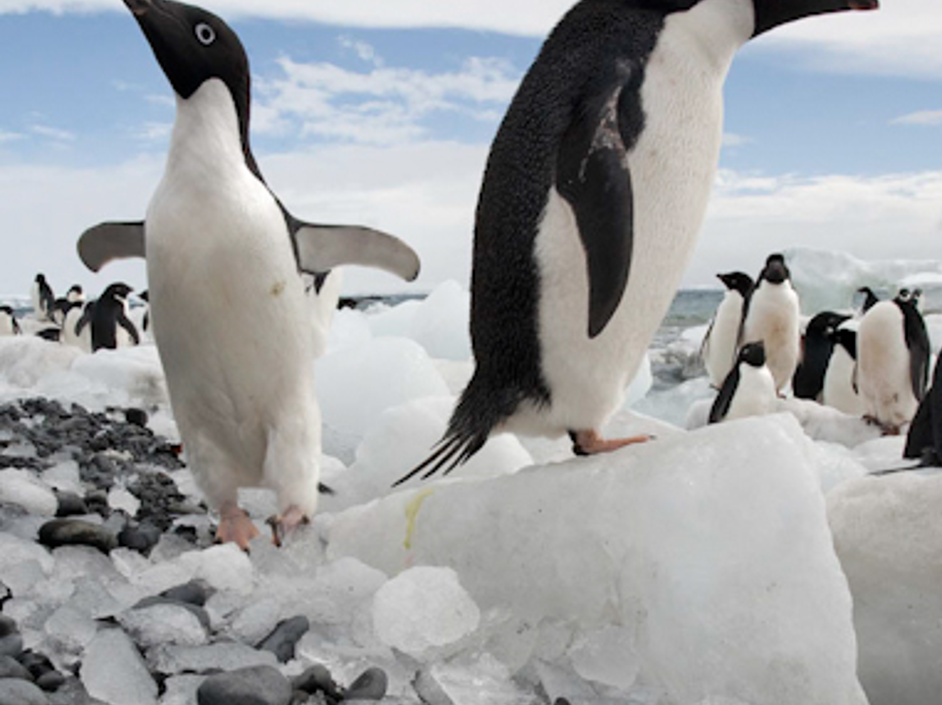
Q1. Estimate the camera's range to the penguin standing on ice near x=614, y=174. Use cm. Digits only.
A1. 120

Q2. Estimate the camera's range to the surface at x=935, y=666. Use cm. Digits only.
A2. 116

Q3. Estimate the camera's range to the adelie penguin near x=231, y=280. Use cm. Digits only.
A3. 148

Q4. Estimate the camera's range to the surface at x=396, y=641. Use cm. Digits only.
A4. 105

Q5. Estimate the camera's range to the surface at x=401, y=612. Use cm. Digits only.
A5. 107

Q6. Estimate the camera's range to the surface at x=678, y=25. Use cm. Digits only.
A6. 131

